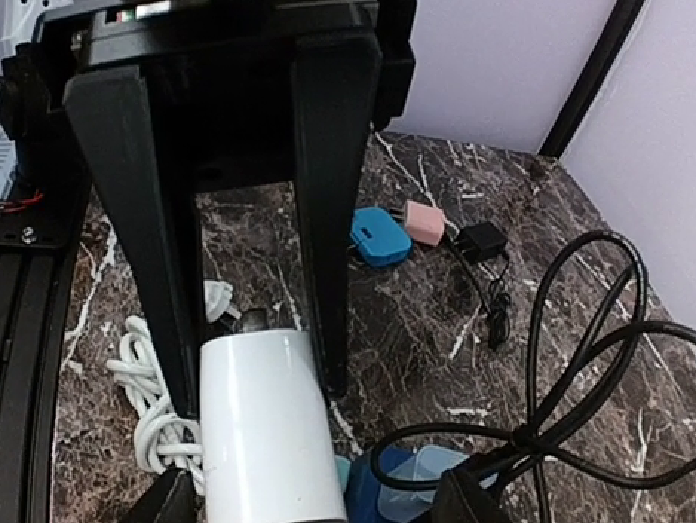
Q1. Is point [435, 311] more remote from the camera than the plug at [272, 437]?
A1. Yes

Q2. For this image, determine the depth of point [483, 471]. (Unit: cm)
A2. 18.1

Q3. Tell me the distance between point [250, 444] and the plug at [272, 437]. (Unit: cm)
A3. 0.4

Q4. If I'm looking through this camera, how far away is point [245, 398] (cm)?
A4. 9.6

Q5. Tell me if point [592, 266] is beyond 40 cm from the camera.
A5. Yes

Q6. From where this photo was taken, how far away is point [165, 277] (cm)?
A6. 10.0

